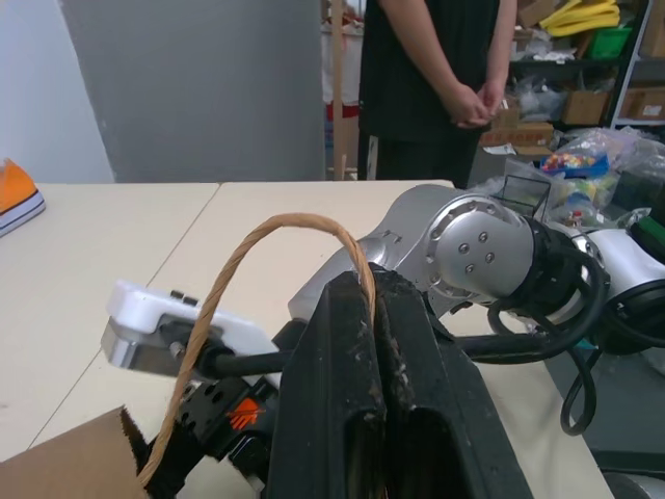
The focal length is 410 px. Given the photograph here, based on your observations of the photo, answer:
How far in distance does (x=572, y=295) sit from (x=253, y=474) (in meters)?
0.180

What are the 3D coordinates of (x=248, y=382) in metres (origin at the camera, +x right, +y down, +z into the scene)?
(-0.034, 0.051, 0.162)

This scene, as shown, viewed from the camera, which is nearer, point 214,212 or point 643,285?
point 643,285

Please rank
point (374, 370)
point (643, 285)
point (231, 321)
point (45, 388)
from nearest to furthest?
point (374, 370)
point (231, 321)
point (643, 285)
point (45, 388)

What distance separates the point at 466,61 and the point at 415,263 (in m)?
0.847

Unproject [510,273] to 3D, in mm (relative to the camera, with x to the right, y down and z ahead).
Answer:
(91, 11, 211)

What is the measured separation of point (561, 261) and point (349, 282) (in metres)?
0.176

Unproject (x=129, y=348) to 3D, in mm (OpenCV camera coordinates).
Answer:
(-68, 32, 136)

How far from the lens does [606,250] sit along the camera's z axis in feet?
0.786

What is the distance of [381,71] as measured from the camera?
899 millimetres

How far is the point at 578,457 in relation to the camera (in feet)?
0.876

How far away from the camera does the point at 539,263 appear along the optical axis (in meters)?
0.214

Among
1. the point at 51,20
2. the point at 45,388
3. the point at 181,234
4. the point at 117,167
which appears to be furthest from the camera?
the point at 117,167

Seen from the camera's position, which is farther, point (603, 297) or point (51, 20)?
point (51, 20)

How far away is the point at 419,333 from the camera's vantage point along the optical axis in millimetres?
68

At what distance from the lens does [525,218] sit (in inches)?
8.35

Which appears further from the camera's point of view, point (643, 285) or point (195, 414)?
point (643, 285)

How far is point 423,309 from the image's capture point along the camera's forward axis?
0.242 ft

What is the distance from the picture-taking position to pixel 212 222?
22.06 inches

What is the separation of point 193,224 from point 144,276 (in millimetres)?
123

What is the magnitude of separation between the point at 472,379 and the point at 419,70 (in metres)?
0.920

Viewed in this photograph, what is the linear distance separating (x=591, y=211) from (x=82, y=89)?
1694 mm

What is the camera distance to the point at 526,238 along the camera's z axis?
0.208m
